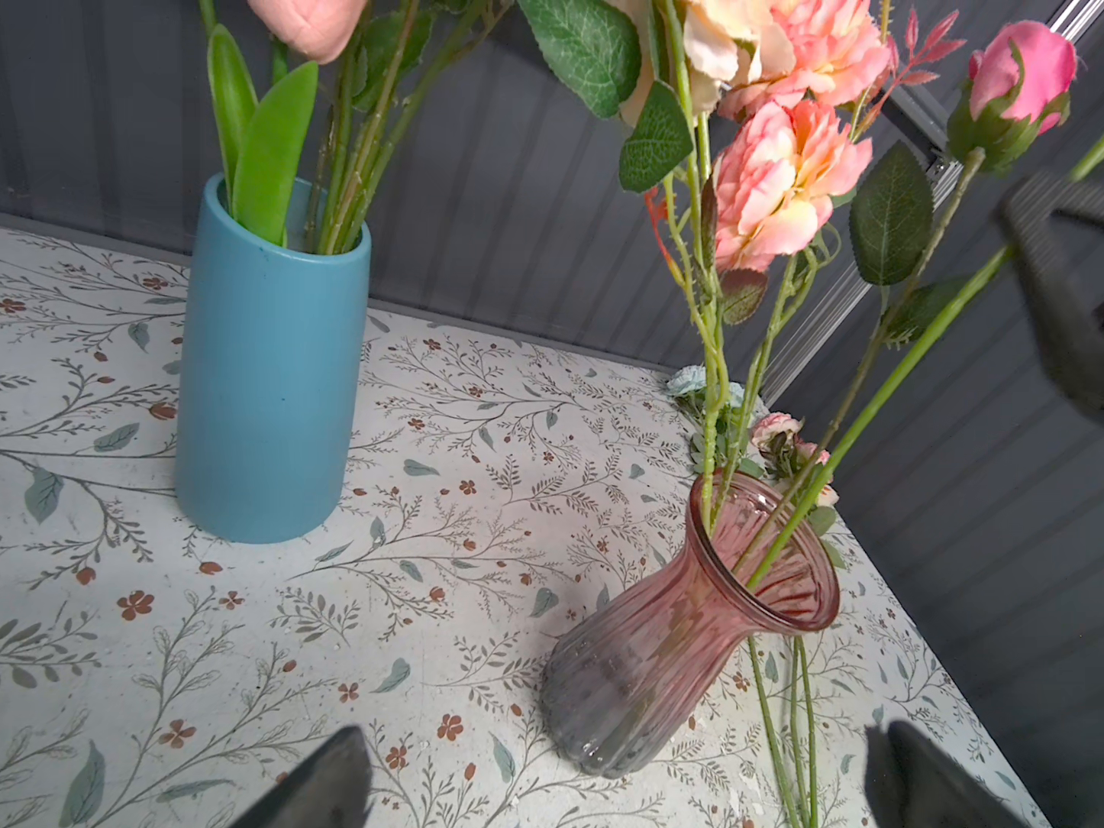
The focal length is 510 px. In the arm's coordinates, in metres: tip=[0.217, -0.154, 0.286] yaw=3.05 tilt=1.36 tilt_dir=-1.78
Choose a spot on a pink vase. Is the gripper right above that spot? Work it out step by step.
Pink vase: at (634, 666)
Where the gripper would land: below the image
Offset right in the image ~ 0.100 m
Offset up in the image ~ 0.124 m
Image right, in the arm's axes = (cos(yaw), sin(yaw)) = (cos(3.05), sin(3.05)) = (-0.996, 0.091)
Image up, in the arm's axes = (-sin(yaw), cos(yaw)) = (-0.091, -0.996)
Move = offset right * image right + offset up * image up = 0.100 * (-0.996, 0.091) + 0.124 * (-0.091, -0.996) = (-0.111, -0.114) m
Target = tip + move = (0.217, -0.154) + (-0.111, -0.114) = (0.106, -0.268) m
Distance to move = sqrt((-0.111)**2 + (-0.114)**2) = 0.159 m
Lined up (within 0.02 m)? 0.159 >= 0.02, so no
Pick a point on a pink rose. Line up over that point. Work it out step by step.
Pink rose: at (792, 160)
Where the gripper would land: below the image
Offset right in the image ~ 0.045 m
Offset up in the image ~ 0.204 m
Image right, in the arm's axes = (cos(yaw), sin(yaw)) = (cos(3.05), sin(3.05)) = (-0.996, 0.091)
Image up, in the arm's axes = (-sin(yaw), cos(yaw)) = (-0.091, -0.996)
Move = offset right * image right + offset up * image up = 0.045 * (-0.996, 0.091) + 0.204 * (-0.091, -0.996) = (-0.063, -0.199) m
Target = tip + move = (0.217, -0.154) + (-0.063, -0.199) = (0.154, -0.353) m
Distance to move = sqrt((-0.063)**2 + (-0.199)**2) = 0.209 m
Lined up to begin with (within 0.02 m)? 0.209 >= 0.02, so no
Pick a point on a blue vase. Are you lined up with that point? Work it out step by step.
Blue vase: at (278, 303)
Where the gripper would land: below the image
Offset right in the image ~ -0.140 m
Offset up in the image ~ 0.198 m
Image right, in the arm's axes = (cos(yaw), sin(yaw)) = (cos(3.05), sin(3.05)) = (-0.996, 0.091)
Image up, in the arm's axes = (-sin(yaw), cos(yaw)) = (-0.091, -0.996)
Move = offset right * image right + offset up * image up = -0.140 * (-0.996, 0.091) + 0.198 * (-0.091, -0.996) = (0.121, -0.210) m
Target = tip + move = (0.217, -0.154) + (0.121, -0.210) = (0.338, -0.364) m
Distance to move = sqrt(0.121**2 + (-0.210)**2) = 0.242 m
Lined up (within 0.02 m)? 0.242 >= 0.02, so no
